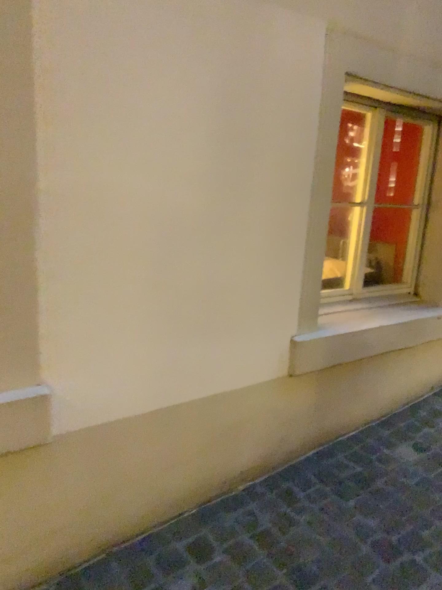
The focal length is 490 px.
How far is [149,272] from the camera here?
5.09ft

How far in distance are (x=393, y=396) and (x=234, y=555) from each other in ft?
4.16

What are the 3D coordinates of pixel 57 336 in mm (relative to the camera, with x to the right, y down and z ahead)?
(-467, 138, 1409)

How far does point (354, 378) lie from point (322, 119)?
3.84 ft

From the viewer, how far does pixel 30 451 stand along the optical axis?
142 centimetres

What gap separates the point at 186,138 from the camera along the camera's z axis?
60.2 inches

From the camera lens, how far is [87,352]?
147cm

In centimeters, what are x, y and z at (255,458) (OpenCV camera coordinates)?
(14, 69, 201)

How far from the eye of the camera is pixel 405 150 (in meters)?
2.88

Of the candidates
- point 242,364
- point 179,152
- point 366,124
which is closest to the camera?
point 179,152

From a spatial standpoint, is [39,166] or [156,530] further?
[156,530]

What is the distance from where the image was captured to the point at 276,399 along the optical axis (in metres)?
2.01

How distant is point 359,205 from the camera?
98.0 inches

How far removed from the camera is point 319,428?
2.22 metres

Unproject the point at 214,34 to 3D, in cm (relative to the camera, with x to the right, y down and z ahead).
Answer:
(-2, -79, 152)

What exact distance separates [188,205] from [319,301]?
40.4 inches

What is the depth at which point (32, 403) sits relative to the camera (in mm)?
1364

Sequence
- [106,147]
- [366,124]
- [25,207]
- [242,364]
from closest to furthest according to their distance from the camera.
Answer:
[25,207] < [106,147] < [242,364] < [366,124]

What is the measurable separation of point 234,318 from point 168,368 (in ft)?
1.03

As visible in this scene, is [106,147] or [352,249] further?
[352,249]

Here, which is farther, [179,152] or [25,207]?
[179,152]

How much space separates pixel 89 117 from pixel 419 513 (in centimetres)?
177

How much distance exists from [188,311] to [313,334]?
659mm
